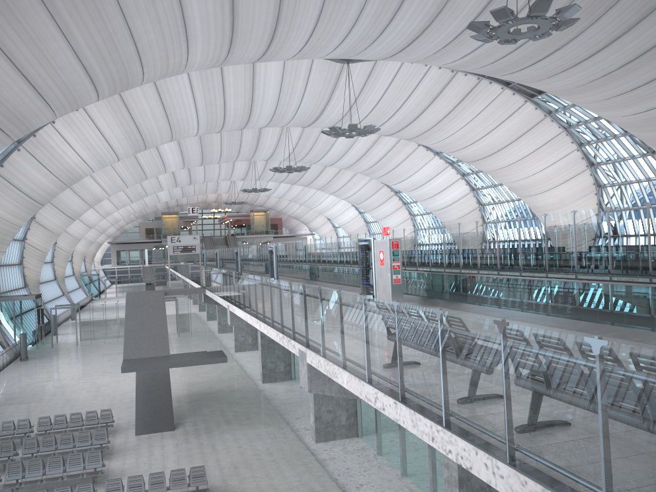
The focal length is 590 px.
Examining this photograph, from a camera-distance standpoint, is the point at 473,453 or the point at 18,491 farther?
the point at 18,491

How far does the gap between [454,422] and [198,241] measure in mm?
25140

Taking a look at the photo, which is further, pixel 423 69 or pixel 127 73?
pixel 423 69

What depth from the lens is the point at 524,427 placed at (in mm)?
4090

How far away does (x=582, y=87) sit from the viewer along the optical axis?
3443 cm

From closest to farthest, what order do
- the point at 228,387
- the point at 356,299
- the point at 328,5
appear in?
the point at 356,299, the point at 328,5, the point at 228,387

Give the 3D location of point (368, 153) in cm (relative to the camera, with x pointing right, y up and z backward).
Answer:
(438, 1018, -6417)

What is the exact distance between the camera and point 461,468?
1074 centimetres

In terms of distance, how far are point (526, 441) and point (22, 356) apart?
41.9 m

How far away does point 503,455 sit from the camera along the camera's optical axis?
14.3ft

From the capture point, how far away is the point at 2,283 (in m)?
48.0

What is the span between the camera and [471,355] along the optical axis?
4.74 metres

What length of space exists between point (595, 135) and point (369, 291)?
36537 millimetres

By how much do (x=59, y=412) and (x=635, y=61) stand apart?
109ft

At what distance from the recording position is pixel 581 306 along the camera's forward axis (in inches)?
402

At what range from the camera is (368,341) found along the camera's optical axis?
276 inches

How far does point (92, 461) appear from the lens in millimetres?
17483

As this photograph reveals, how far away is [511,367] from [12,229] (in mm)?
43095

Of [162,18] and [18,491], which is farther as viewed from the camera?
[162,18]

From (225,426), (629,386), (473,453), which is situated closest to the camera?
(629,386)

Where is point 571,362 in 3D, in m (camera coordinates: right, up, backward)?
(1.50, -0.71, -3.61)

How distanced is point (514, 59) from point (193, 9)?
17905 millimetres

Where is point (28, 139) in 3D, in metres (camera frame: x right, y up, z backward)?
(-18.34, 6.53, -35.90)
